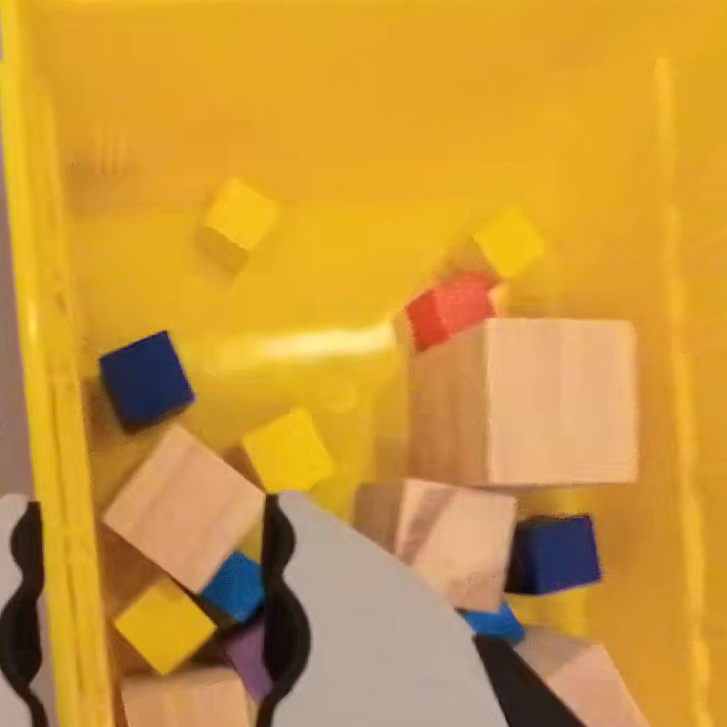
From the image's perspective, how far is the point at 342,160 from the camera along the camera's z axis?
0.936 ft

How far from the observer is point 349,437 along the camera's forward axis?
0.934 ft

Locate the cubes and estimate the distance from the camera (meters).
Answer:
[527, 400], 0.254 meters

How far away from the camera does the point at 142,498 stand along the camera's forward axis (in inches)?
8.53

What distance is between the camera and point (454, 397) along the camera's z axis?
0.269 metres

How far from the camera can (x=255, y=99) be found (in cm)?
25.0

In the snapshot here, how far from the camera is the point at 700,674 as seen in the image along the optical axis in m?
0.258

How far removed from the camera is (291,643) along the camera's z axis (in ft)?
0.299
